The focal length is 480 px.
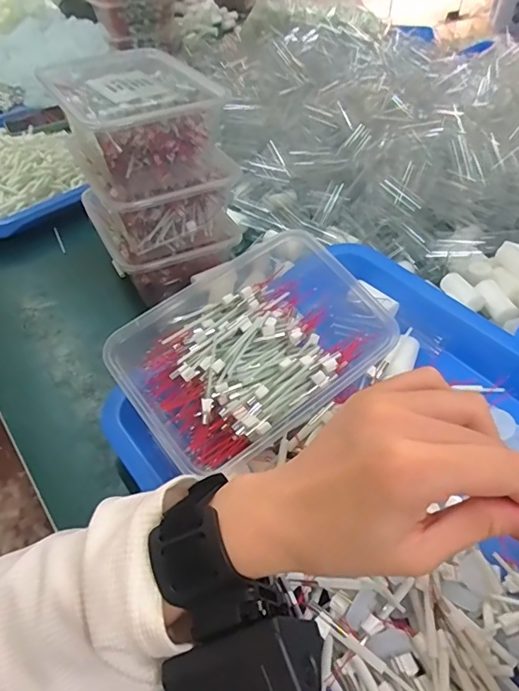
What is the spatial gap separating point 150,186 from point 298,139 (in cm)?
25.4

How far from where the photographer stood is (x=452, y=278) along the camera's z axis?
1.428 ft

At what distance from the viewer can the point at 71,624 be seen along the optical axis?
225mm

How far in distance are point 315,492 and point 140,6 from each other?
1.172m

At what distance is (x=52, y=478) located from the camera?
0.341 metres

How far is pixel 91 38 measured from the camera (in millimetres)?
1087

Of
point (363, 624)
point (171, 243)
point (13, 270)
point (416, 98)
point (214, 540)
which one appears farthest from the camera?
point (416, 98)

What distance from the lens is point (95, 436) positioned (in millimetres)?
362

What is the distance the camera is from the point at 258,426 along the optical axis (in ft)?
0.962

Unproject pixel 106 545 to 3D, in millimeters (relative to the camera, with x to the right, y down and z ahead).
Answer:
(-72, 94, 226)

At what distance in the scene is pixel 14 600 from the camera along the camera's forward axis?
0.760 feet

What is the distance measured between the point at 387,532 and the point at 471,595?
12.6 cm

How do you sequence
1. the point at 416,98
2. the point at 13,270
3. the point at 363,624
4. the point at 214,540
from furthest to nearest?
the point at 416,98, the point at 13,270, the point at 363,624, the point at 214,540

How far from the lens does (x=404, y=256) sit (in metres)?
0.494

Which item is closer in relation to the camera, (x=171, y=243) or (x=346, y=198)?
(x=171, y=243)

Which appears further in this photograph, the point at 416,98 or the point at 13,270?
the point at 416,98

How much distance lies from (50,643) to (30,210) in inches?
19.26

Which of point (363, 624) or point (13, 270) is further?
point (13, 270)

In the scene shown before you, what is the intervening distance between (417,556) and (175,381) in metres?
0.183

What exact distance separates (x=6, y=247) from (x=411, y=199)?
46.5 cm

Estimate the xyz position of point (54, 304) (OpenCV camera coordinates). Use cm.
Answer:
(-20.5, -4.1, 48.0)

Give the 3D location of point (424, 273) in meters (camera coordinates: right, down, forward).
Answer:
(0.169, -0.074, 0.492)

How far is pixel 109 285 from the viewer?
489mm
